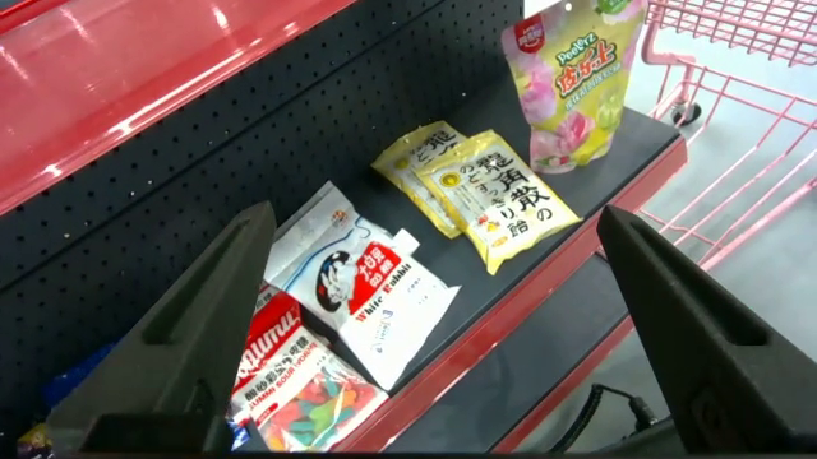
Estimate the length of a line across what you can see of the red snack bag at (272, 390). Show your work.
Physical span ≈ 12.8 cm
Edge pixels: (239, 422), (322, 344)
Apparent span = √((322 - 239)² + (422 - 344)²) = 114 px
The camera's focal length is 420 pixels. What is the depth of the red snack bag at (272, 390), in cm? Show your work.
Distance from the camera = focal length · physical span / apparent span = 420 · 12.8 / 114 = 47.2 cm
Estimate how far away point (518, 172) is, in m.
0.55
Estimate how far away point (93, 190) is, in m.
0.45
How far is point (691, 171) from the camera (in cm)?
109.5
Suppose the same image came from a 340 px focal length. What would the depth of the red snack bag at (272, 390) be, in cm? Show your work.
Distance from the camera = focal length · physical span / apparent span = 340 · 12.8 / 114 = 38.2 cm
